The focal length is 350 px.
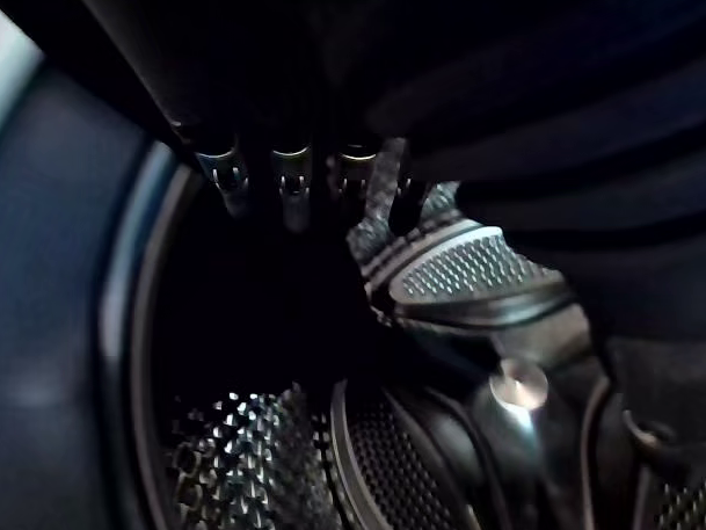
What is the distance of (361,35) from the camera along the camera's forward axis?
62 mm

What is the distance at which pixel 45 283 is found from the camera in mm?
108

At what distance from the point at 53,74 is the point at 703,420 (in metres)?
0.203

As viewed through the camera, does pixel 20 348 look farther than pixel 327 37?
Yes

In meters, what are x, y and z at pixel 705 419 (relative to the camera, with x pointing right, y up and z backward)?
(0.098, -0.043, -0.091)

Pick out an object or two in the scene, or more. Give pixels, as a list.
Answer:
- drum [254,473]

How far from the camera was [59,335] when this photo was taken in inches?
4.33

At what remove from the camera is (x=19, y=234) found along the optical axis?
0.342 ft

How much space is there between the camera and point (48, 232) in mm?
109

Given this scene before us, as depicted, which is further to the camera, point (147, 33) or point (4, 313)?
point (4, 313)

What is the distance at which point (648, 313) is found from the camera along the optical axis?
76mm

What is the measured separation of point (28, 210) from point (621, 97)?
0.145m

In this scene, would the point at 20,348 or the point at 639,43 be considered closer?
the point at 639,43

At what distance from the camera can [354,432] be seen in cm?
45.8

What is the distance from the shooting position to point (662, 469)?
11.0 centimetres

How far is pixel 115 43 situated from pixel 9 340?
0.084 meters

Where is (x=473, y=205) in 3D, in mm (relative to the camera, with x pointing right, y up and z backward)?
(27, 13, -78)

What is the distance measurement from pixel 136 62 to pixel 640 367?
0.453ft
